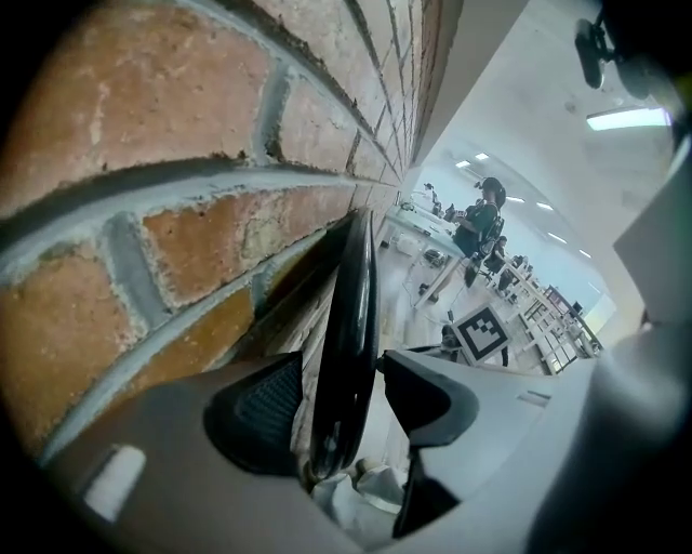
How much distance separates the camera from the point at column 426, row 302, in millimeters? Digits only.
1872
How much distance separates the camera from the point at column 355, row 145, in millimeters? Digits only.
146
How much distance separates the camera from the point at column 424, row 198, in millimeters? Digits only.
3474
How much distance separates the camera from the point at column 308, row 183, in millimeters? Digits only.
110
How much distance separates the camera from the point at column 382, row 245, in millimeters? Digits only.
2776
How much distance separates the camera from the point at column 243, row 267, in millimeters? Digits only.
87
